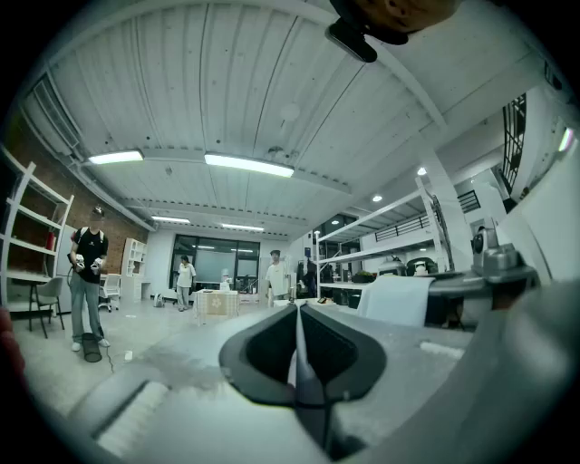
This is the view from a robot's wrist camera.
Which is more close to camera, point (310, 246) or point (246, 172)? point (246, 172)
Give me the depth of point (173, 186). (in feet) 7.4
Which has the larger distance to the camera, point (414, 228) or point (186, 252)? point (414, 228)
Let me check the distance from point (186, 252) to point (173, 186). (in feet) 9.2
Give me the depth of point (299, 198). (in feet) 9.8
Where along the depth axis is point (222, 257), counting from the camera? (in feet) 14.9
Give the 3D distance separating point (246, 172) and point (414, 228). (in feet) 25.0
